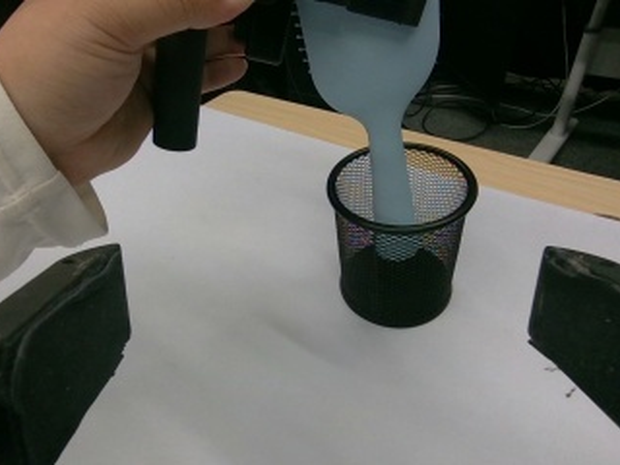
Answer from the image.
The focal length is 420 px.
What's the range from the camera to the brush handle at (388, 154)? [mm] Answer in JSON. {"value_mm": 253}
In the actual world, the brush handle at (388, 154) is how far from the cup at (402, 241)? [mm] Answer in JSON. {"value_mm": 54}
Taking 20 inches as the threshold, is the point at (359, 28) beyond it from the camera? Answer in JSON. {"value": false}
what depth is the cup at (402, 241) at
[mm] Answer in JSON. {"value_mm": 240}
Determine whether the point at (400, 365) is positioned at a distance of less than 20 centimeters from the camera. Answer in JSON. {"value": false}
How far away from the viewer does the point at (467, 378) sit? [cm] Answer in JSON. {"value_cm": 26.7}
